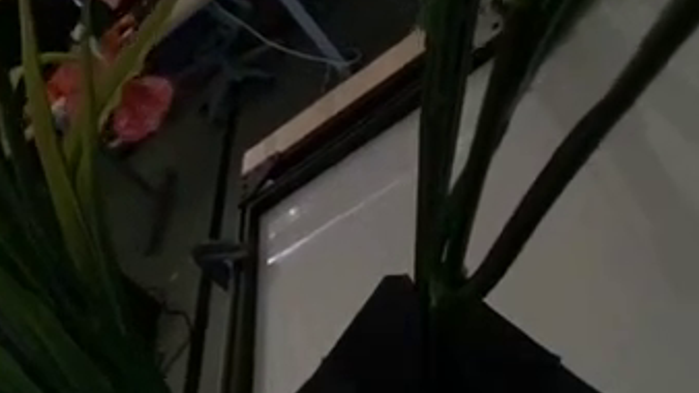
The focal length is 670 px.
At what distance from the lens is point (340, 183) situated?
0.695 m

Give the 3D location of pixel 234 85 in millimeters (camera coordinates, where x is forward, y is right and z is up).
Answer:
(3875, -655, 635)

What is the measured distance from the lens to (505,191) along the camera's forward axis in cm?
51.9

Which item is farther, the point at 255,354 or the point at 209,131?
the point at 209,131

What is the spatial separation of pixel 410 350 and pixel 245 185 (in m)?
0.736

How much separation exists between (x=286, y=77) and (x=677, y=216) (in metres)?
3.322

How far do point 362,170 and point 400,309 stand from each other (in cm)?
59.1

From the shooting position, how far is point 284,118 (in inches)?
129.07

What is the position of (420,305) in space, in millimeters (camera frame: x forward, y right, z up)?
(93, 10, -15)

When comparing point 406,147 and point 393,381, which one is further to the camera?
point 406,147

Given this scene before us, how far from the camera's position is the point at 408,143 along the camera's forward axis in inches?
26.05

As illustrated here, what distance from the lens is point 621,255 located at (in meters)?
0.407

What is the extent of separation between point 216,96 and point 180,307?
1521 mm

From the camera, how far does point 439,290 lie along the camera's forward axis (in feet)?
0.320

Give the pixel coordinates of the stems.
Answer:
(501, 81)

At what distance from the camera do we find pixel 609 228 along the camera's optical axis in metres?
0.427

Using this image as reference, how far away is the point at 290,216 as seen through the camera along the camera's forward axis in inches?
28.14

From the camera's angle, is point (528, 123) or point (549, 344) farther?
point (528, 123)
